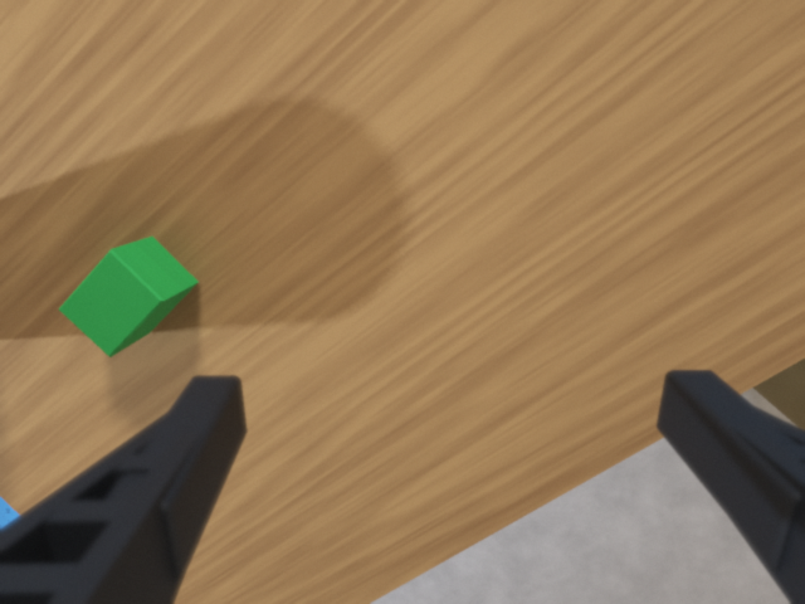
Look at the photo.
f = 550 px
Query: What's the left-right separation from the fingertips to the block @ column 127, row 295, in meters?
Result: left: 0.115
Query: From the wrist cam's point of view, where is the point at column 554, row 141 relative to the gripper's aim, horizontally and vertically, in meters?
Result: right: 0.053 and up: 0.033
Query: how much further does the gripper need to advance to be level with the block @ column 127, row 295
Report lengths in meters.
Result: 0.125
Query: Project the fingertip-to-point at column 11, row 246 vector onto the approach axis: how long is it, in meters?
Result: 0.166
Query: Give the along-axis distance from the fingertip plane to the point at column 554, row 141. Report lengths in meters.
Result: 0.139
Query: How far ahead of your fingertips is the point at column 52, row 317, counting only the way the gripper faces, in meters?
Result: 0.162
